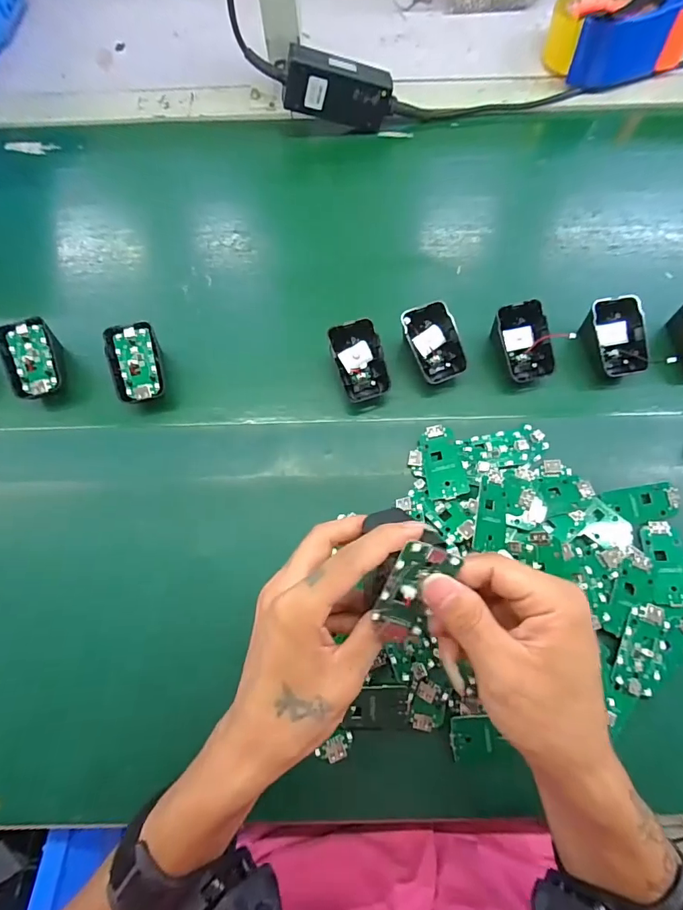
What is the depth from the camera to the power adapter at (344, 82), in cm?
49.2
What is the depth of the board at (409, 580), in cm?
23.9
